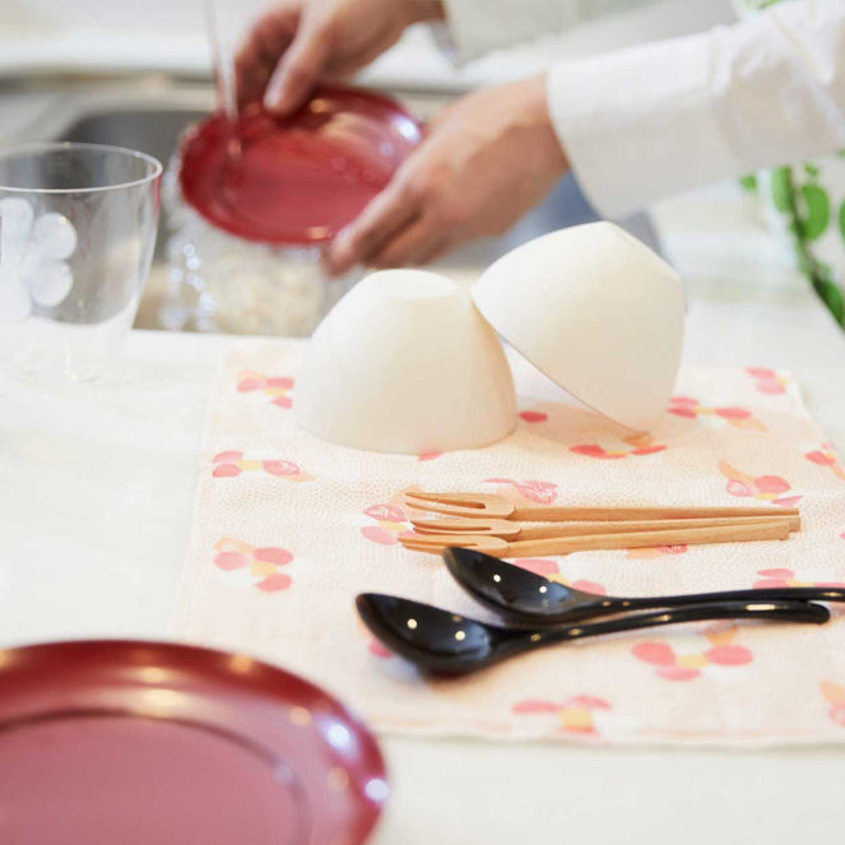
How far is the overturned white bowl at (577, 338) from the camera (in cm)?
82.3
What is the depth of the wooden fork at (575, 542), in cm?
71.9
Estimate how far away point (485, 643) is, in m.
0.593
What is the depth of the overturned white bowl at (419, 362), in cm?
81.0
